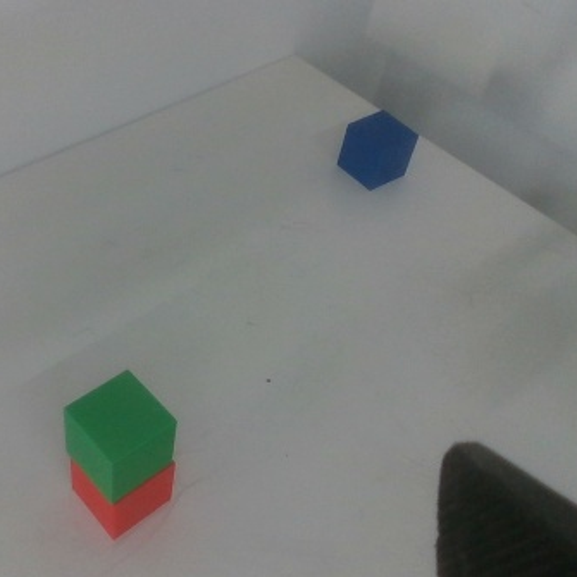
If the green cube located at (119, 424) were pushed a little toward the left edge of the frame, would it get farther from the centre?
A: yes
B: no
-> A
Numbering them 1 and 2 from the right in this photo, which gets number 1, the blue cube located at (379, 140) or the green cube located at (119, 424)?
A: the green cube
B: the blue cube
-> B
